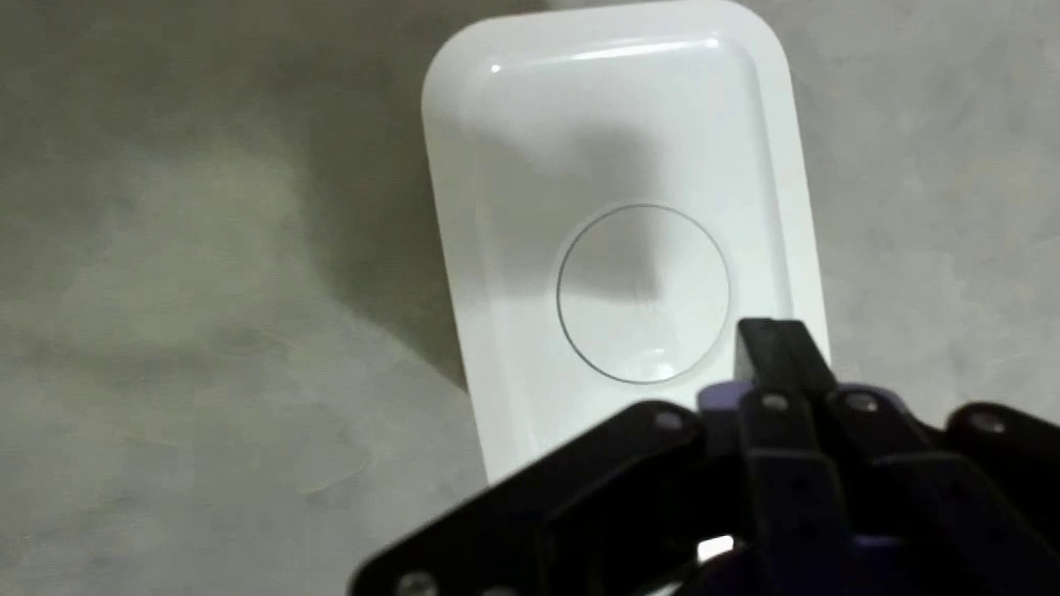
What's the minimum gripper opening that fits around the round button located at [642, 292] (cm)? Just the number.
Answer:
4.9
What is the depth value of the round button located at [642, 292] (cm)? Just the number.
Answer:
21.2
